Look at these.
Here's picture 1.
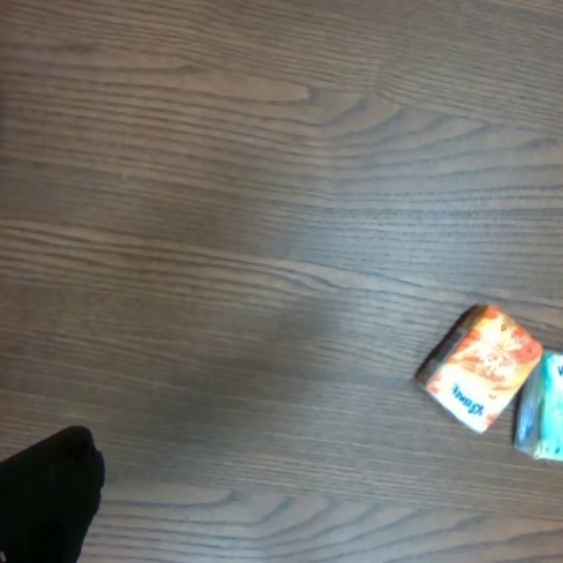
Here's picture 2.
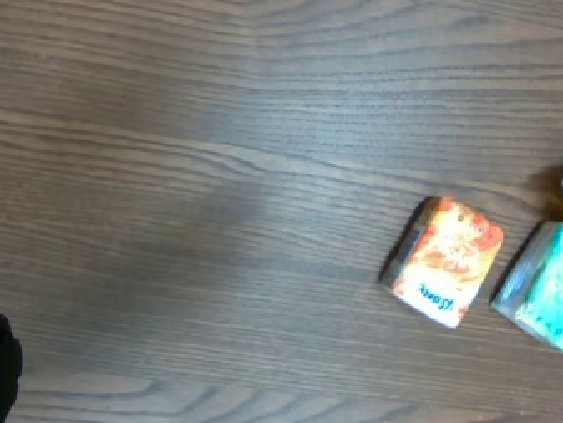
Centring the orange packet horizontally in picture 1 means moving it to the left.
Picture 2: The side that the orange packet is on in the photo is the right.
